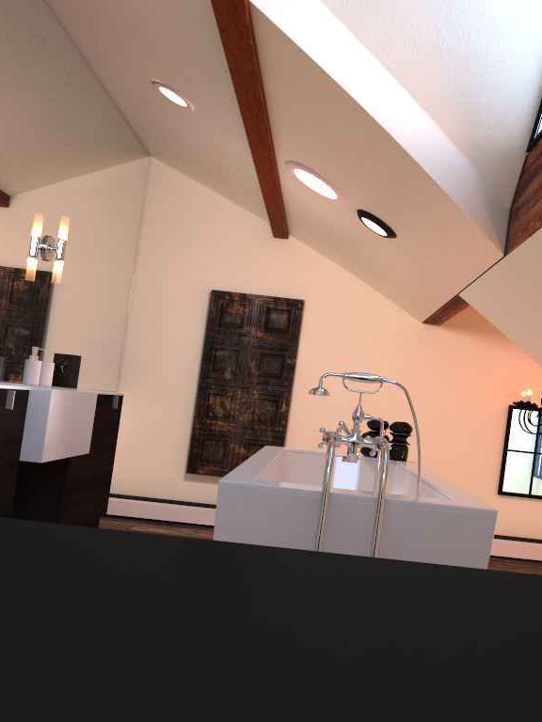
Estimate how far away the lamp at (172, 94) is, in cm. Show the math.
Edges: (153, 82), (192, 109)
Actual size ≈ 22.7 cm
Size in the image = √((192 - 153)² + (109 - 82)²) = 47 px
Focal length ≈ 830 px
Depth = focal length · actual size / size in the image = 830 · 22.7 / 47 = 400.9 cm
